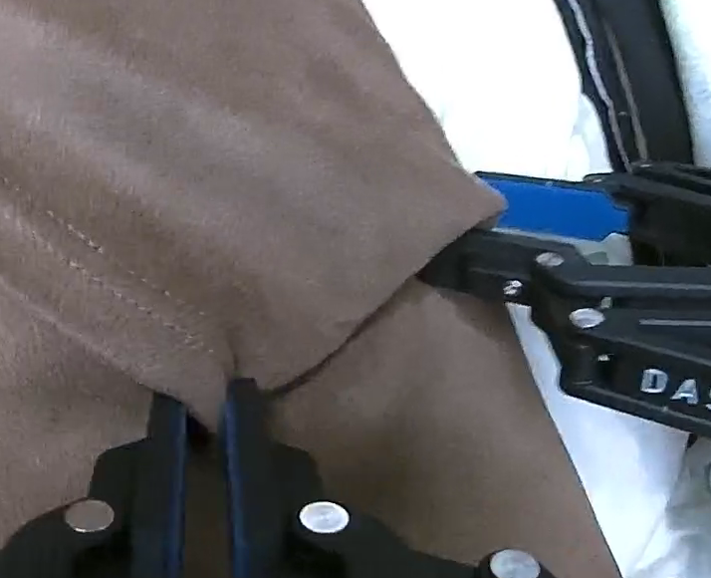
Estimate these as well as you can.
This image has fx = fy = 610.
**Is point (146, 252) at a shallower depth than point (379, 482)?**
yes

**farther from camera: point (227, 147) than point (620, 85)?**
no

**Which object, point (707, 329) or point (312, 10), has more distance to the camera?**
point (312, 10)

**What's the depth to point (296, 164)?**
15.3 cm

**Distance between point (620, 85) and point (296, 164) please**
20.1 cm

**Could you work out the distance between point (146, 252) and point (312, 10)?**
9.2 cm

